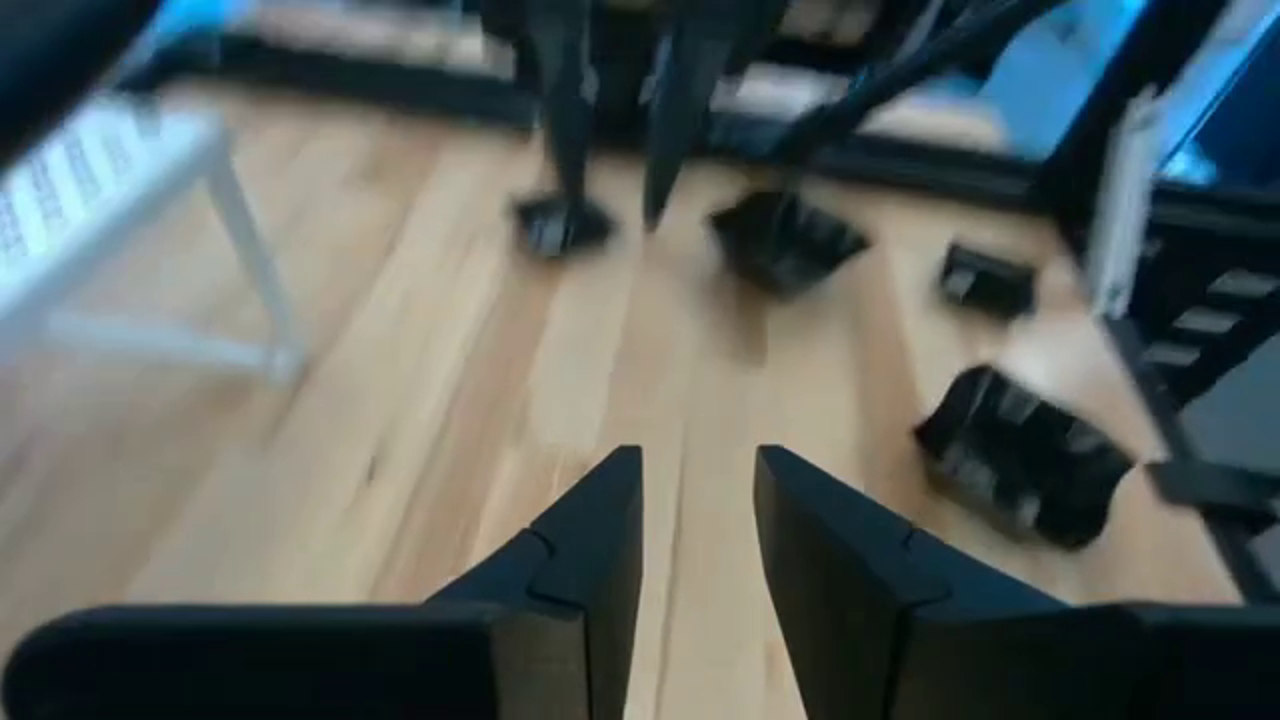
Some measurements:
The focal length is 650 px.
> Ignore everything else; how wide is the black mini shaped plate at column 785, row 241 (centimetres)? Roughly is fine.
8 centimetres
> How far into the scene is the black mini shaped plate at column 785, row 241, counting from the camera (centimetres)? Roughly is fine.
Around 44 centimetres.
